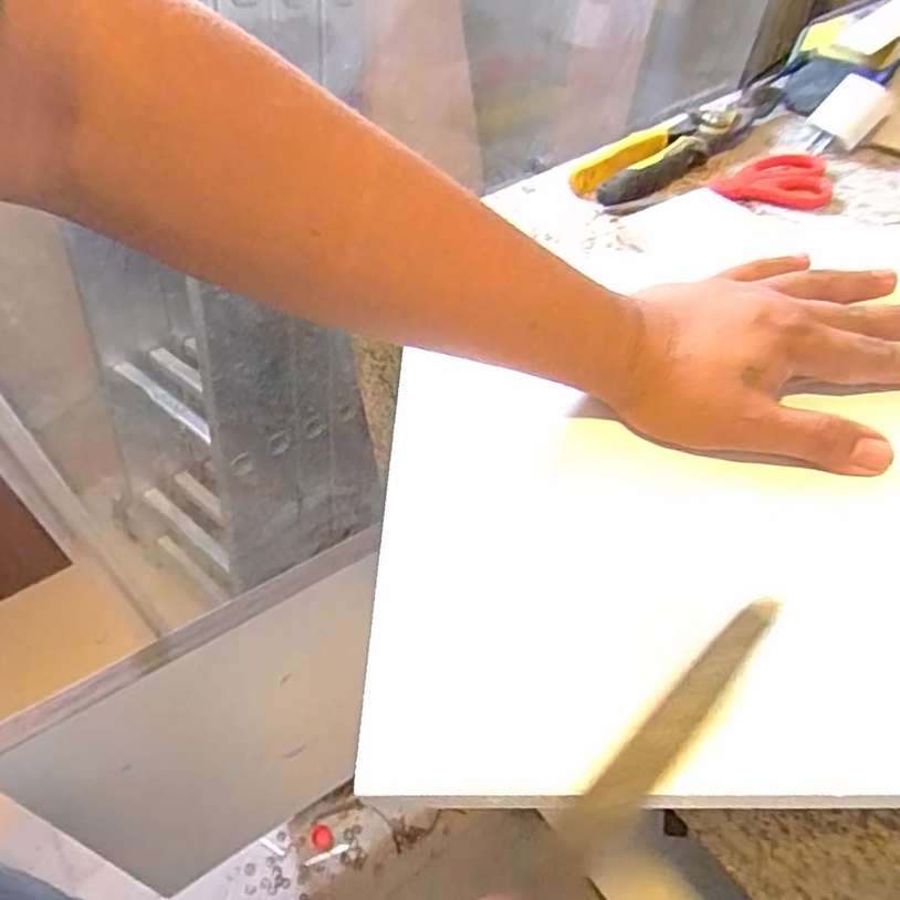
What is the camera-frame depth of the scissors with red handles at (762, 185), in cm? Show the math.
Opposite edges: (708, 184), (830, 201)
True size parallel to the image plane ≈ 9.5 cm
Size in the image = √((830 − 708)² + (201 − 184)²) = 123 px
Focal length ≈ 690 px
Distance from the camera = focal length × true size / size in the image = 690 × 9.5 / 123 = 53.3 cm
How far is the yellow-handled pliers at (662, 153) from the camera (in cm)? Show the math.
Opposite edges: (584, 198), (779, 87)
True size parallel to the image plane ≈ 18.4 cm
Size in the image = √((779 − 584)² + (198 − 87)²) = 224 px
Distance from the camera = focal length × true size / size in the image = 690 × 18.4 / 224 = 56.7 cm
